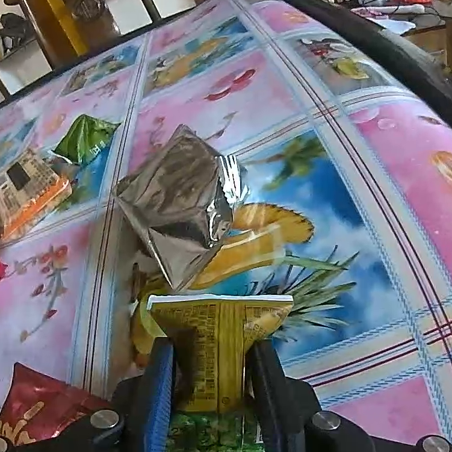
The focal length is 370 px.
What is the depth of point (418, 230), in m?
0.136
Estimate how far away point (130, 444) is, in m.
0.074
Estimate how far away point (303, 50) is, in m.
0.265
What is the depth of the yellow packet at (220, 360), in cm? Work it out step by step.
True size ≈ 3.9 cm
Endpoints: (220, 295), (220, 412)
Apparent size = 412 - 295 = 117 px
Distance = focal length · true size / apparent size = 370 · 3.9 / 117 = 12.3 cm
